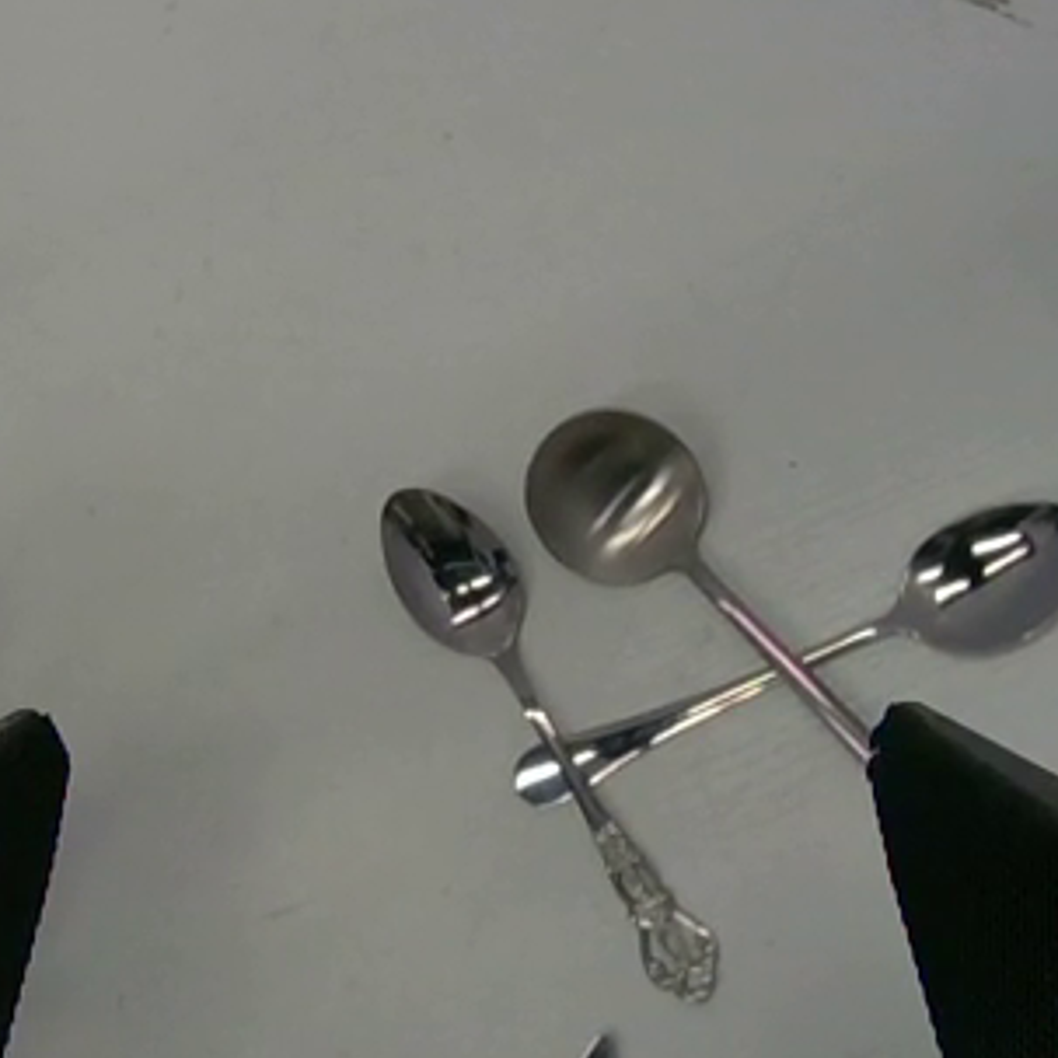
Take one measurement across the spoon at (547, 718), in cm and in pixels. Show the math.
Physical size ≈ 16.0 cm
Endpoints: (398, 492), (715, 973)
Apparent size = sqrt((715 - 398)^2 + (973 - 492)^2) = 576 px
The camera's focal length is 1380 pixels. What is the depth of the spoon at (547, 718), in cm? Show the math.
Distance from the camera = focal length * physical size / apparent size = 1380 * 16.0 / 576 = 38.3 cm
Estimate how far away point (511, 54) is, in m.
0.439
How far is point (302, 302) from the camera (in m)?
0.447
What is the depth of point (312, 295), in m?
0.446
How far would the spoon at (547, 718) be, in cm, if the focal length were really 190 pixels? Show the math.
Distance from the camera = focal length * physical size / apparent size = 190 * 16.0 / 576 = 5.3 cm
